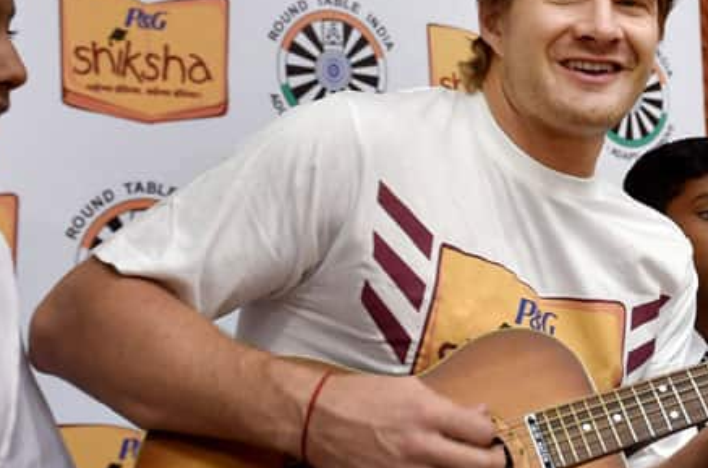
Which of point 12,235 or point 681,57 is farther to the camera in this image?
point 681,57

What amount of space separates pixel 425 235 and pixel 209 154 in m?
1.26

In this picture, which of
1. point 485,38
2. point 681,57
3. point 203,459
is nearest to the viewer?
point 203,459

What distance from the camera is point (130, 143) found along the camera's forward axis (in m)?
2.98

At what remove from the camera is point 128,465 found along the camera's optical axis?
9.52ft

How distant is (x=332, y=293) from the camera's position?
1931 millimetres

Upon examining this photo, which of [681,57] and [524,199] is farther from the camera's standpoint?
[681,57]

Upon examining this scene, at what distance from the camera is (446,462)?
1608 mm

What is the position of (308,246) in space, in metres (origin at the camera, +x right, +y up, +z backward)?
(-0.07, -0.02, -1.90)

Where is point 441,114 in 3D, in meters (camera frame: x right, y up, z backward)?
(0.14, 0.19, -2.04)

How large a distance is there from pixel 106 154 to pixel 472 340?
137cm

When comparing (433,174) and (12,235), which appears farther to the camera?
(12,235)

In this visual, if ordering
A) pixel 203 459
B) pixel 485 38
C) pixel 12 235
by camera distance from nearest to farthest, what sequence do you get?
pixel 203 459
pixel 485 38
pixel 12 235

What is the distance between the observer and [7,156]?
2831 millimetres

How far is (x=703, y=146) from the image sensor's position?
10.4 feet

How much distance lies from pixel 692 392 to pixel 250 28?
1.67 metres

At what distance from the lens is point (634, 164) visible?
11.5 ft

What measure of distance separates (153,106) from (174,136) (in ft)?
0.28

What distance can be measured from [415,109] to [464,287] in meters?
0.31

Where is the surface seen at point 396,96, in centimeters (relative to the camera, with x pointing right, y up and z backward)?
(7, 22, -204)

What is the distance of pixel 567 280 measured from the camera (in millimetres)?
2005

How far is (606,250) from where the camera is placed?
2.04 meters

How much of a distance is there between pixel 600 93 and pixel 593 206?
0.19 metres
